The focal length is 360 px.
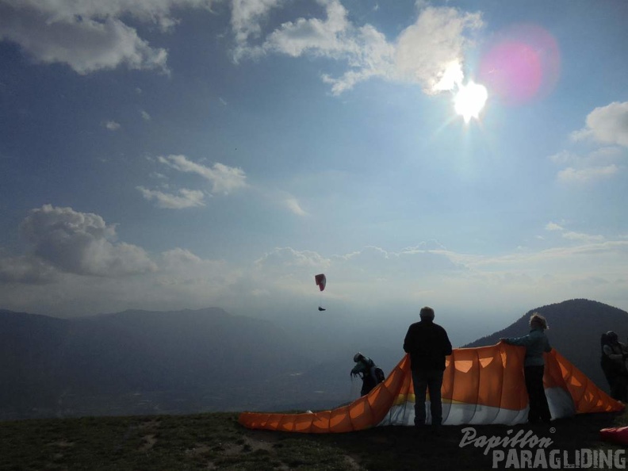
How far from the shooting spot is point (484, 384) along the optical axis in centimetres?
1136

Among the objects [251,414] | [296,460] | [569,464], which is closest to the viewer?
[569,464]

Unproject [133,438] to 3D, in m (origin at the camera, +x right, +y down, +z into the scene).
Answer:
(-6.05, 6.82, 12.11)

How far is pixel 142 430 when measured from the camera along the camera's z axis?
13188 mm

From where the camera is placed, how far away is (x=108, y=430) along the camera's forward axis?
1337 cm

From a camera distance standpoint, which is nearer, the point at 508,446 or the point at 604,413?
the point at 508,446

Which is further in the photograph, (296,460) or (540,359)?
(540,359)

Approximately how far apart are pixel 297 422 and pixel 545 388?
26.5ft

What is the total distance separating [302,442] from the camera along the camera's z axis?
10.7 meters

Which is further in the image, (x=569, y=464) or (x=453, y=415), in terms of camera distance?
(x=453, y=415)

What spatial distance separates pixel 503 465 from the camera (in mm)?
7973

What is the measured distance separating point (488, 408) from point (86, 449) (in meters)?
12.5

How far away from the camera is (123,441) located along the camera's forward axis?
1191 cm

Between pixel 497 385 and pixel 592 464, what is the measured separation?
3.59 meters

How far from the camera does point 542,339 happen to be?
36.2 ft

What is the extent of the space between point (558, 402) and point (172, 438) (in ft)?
41.1

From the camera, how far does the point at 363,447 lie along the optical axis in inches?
384

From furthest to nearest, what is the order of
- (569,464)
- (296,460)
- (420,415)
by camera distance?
1. (420,415)
2. (296,460)
3. (569,464)

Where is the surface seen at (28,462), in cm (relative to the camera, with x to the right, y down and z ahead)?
(-795, 632, 1004)

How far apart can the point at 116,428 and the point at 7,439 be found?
3330 mm

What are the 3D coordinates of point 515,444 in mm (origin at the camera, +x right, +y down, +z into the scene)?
(5046, 5224, 9023)

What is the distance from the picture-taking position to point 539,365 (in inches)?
431

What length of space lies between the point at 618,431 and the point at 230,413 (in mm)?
13300
